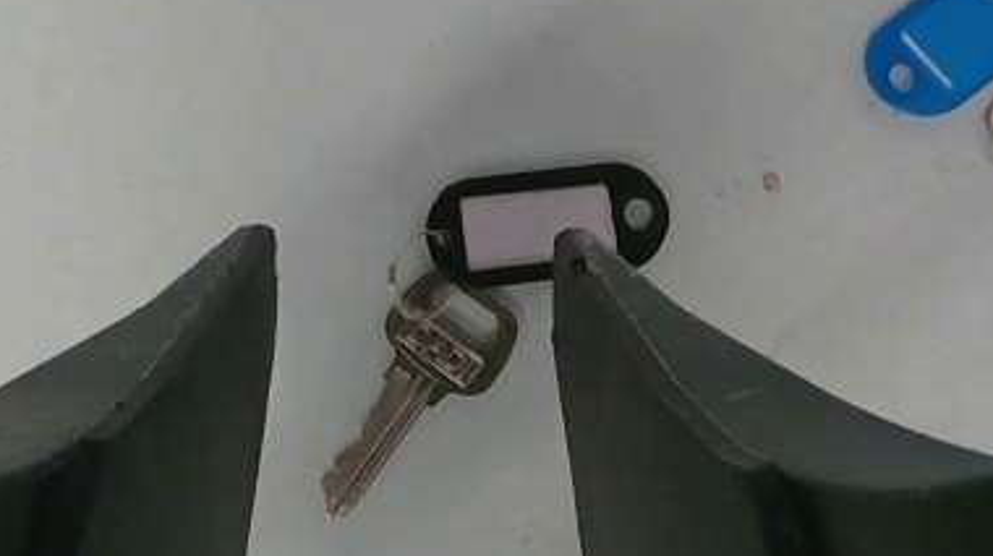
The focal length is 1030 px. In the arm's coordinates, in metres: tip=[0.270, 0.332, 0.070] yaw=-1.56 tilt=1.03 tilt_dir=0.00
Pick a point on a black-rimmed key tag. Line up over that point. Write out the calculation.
Black-rimmed key tag: pixel (492, 228)
Where the gripper would land: (409, 260)
Offset right in the picture: about 0.016 m
Offset up in the picture: about 0.007 m
Picture right, in the arm's axes = (cos(yaw), sin(yaw)) = (cos(-1.56), sin(-1.56)) = (0.011, -1.000)
Picture up, in the arm's axes = (-sin(yaw), cos(yaw)) = (1.000, 0.011)
Move = offset right * picture right + offset up * picture up = 0.016 * (0.011, -1.000) + 0.007 * (1.000, 0.011) = (0.007, -0.016) m
Target = tip + move = (0.270, 0.332) + (0.007, -0.016) = (0.277, 0.316) m
Distance to move = sqrt(0.007^2 + (-0.016)^2) = 0.017 m
Lined up before moving (within 0.02 m)? 0.017 < 0.02, so yes
